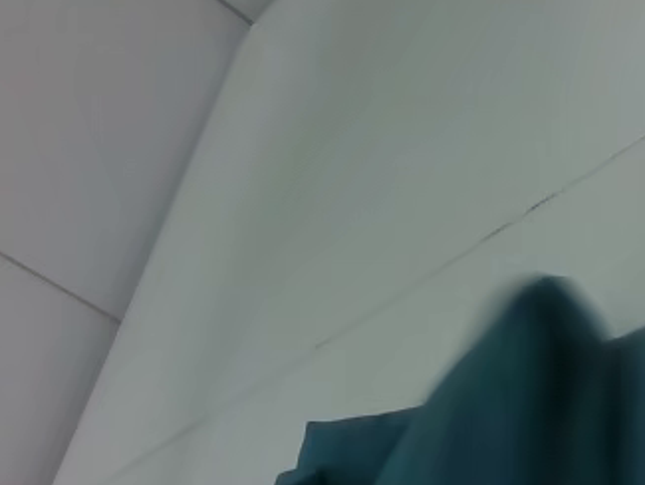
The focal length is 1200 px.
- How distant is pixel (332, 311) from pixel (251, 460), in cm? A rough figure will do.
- roughly 9 cm
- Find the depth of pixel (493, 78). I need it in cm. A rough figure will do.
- Depth: 64 cm.
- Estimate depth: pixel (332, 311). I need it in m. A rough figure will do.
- I'd estimate 0.66 m.
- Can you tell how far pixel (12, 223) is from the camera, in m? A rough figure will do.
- 1.08 m or so.
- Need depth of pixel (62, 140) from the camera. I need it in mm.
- The depth is 1139 mm.
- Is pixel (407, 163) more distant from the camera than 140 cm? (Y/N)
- N
